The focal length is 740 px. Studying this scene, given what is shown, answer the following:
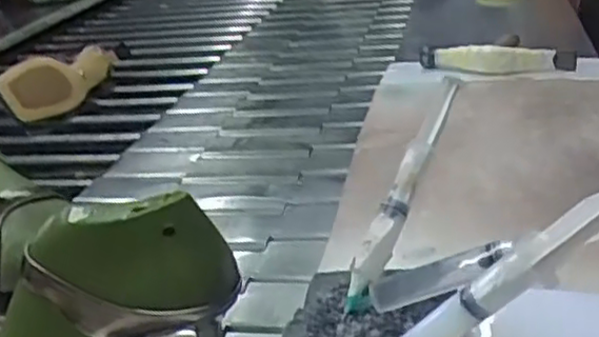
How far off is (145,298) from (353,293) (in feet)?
0.43

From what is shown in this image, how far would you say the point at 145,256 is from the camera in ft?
1.45

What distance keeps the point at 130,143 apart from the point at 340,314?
22.75 inches

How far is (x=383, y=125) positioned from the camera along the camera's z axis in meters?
0.70

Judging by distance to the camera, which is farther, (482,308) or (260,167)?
(260,167)

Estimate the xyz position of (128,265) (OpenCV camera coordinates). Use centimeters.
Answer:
(-10.0, 5.7, 44.2)

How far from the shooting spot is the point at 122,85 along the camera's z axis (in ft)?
3.81

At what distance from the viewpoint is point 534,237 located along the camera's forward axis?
292mm

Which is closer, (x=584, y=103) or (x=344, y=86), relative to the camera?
(x=584, y=103)

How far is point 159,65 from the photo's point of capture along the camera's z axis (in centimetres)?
125.9

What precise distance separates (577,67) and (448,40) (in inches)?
23.38

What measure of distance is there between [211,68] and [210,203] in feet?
1.61

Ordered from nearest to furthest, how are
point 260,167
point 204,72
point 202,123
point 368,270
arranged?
point 368,270
point 260,167
point 202,123
point 204,72

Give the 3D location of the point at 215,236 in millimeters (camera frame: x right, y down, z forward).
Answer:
(-51, 42, 457)

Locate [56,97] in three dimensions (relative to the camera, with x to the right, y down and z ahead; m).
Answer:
(-0.320, -0.094, 1.004)

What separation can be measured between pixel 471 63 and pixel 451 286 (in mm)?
491

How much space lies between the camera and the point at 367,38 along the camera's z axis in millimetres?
1249

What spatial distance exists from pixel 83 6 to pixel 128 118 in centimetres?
73.3

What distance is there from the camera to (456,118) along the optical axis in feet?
2.22

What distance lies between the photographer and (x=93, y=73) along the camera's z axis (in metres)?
1.09

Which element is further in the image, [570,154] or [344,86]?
[344,86]

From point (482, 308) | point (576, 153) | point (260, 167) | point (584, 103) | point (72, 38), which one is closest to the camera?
point (482, 308)

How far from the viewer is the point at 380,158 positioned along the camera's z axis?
64.0 cm
